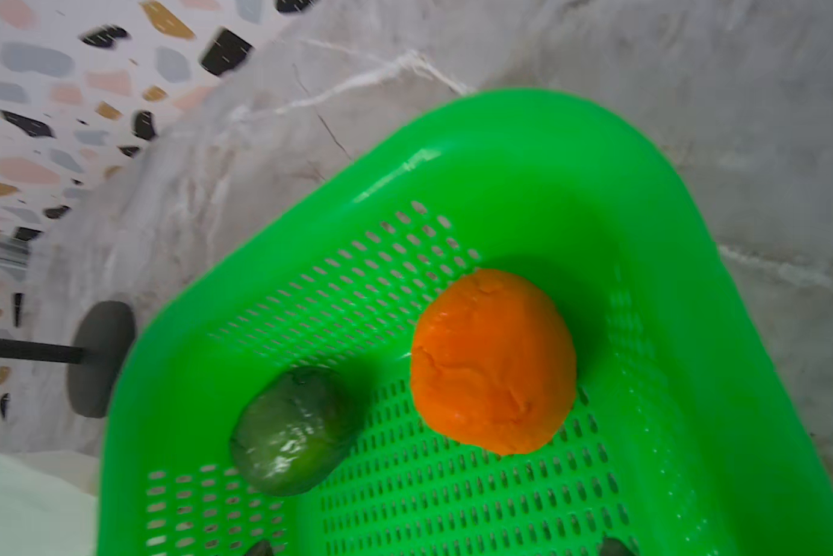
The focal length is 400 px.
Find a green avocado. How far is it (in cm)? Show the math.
Position in the image: (295, 432)
Edges: (260, 392), (331, 471)
Size in the image = sqrt((331 - 260)^2 + (471 - 392)^2) = 106 px
Real size ≈ 5.3 cm
Distance from the camera = focal length * real size / size in the image = 400 * 5.3 / 106 = 20.0 cm
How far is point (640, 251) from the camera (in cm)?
9.6
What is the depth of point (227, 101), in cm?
38.9
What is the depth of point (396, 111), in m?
0.272
